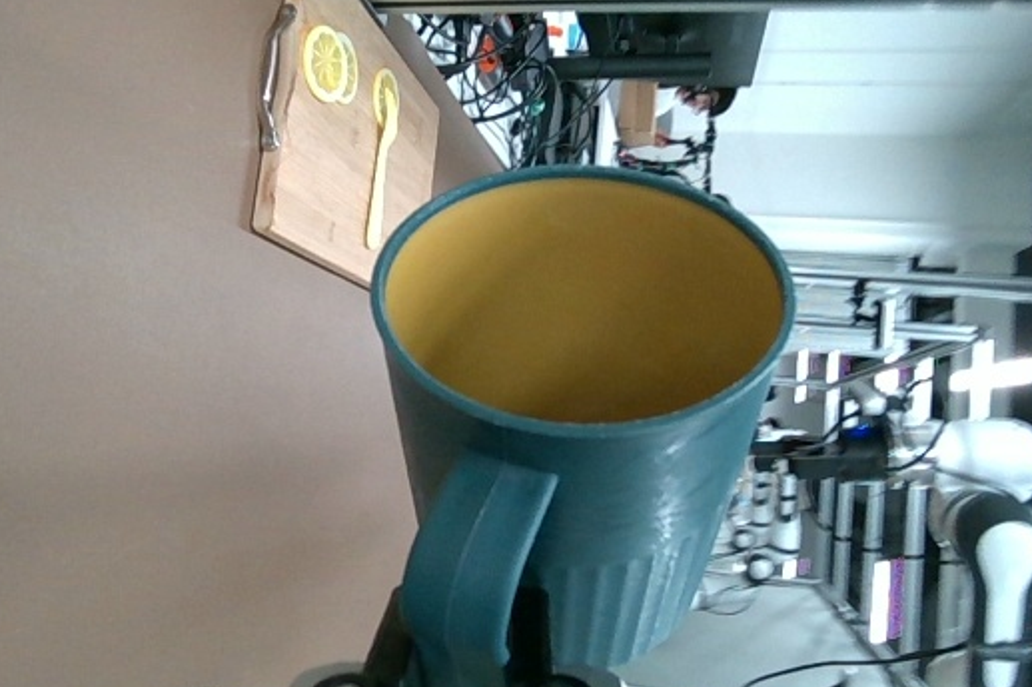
**I need the 3D location of the dark teal cup in the camera's coordinate frame (x right, y down, z forward). What is it in centimeters?**
(1.6, -0.4, 19.0)

